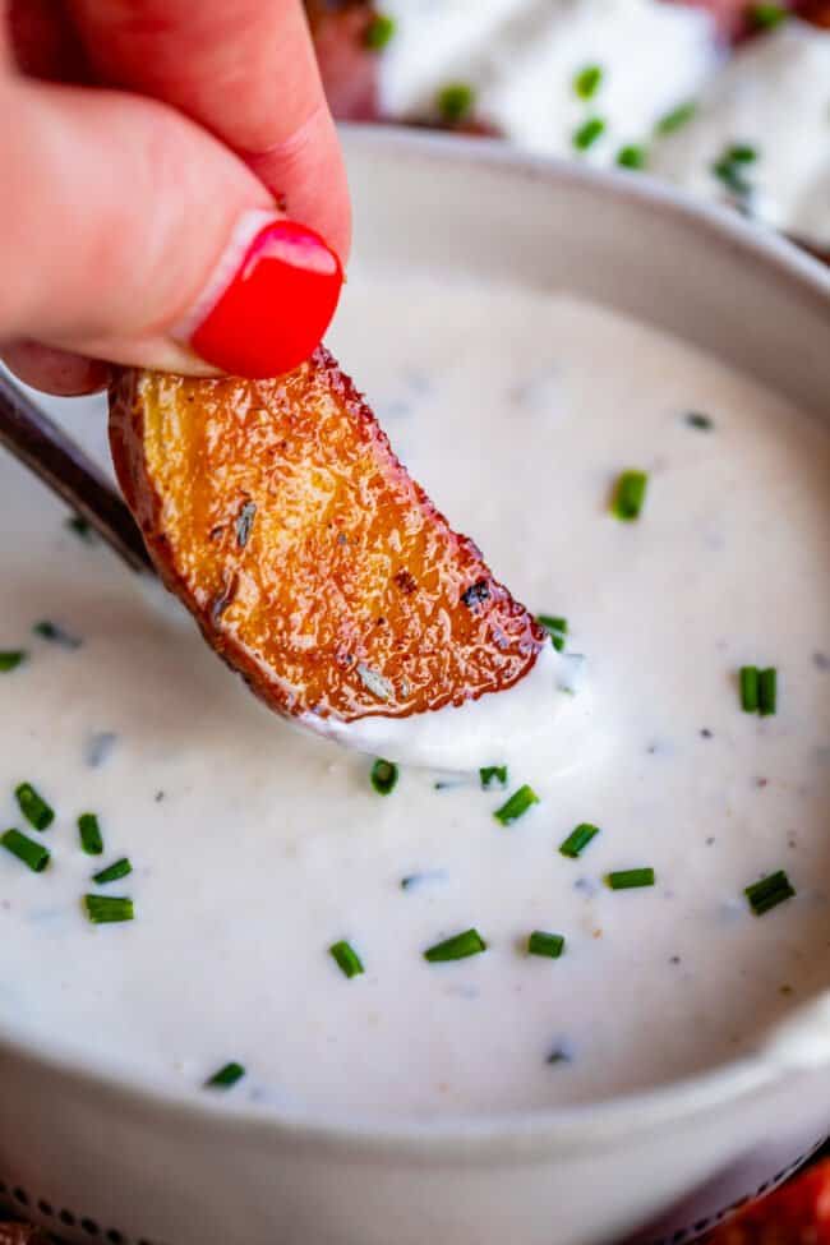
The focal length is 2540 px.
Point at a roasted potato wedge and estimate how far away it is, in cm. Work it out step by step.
Pixel: (309, 547)
Opposite edges: (118, 382), (482, 692)
Span in the image = sqrt((482 - 118)^2 + (692 - 382)^2) = 478 px
Actual span ≈ 4.0 cm
Distance from the camera = focal length * actual span / span in the image = 2540 * 4.0 / 478 = 21.3 cm
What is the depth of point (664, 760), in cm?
22.4
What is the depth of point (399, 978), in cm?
20.6
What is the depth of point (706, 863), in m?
0.216
